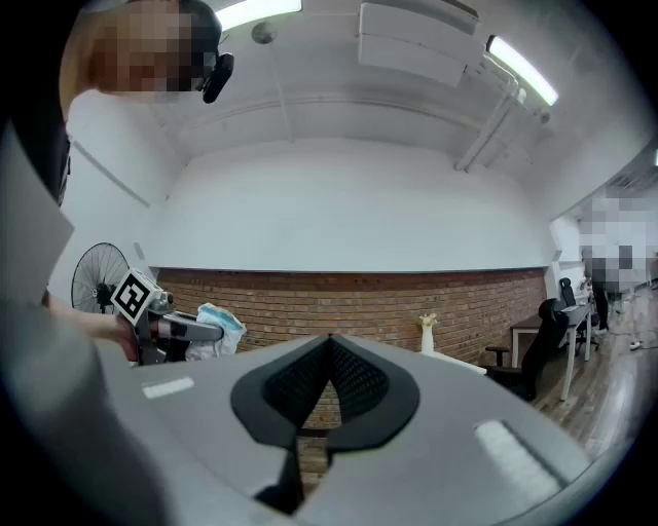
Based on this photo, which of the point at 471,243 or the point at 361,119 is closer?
the point at 471,243

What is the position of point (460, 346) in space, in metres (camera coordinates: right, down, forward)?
(1.195, 0.814, 1.089)

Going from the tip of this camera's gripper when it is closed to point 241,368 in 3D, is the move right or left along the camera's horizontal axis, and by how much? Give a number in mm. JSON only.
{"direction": "left", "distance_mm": 34}

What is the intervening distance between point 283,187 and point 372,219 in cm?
91.9

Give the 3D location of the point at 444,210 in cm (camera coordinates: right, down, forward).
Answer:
(115.5, -51.1, 134.8)

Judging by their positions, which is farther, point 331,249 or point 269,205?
point 269,205

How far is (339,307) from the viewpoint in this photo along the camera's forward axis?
1.230 m

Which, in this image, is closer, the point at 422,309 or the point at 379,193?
the point at 422,309

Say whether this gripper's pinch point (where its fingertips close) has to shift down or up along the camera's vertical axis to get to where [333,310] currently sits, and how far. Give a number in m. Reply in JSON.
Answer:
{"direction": "down", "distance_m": 0.362}

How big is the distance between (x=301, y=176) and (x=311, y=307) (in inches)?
50.29

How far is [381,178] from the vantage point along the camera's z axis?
1.450 meters

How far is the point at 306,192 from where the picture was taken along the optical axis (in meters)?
1.390

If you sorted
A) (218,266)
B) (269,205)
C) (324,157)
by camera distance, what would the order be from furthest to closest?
(324,157) > (269,205) > (218,266)

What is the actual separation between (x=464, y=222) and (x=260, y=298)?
2126 millimetres

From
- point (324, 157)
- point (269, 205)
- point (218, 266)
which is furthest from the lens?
point (324, 157)

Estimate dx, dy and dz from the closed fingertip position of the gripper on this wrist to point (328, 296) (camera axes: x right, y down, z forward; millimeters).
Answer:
(-22, 250, 1152)

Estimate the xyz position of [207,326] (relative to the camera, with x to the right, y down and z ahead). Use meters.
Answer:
(-0.206, 0.110, 0.204)

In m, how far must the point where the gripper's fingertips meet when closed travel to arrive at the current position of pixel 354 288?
1.201

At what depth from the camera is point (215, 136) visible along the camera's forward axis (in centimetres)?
144.7

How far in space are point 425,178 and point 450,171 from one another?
0.525 metres

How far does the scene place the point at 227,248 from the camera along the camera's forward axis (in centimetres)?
123.6

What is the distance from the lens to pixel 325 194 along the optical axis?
4.529 feet

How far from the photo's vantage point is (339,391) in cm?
8.7

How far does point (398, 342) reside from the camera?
1.134 metres

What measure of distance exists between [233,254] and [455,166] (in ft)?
9.112

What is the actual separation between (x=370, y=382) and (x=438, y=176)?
2165mm

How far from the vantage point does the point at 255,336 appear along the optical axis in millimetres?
1153
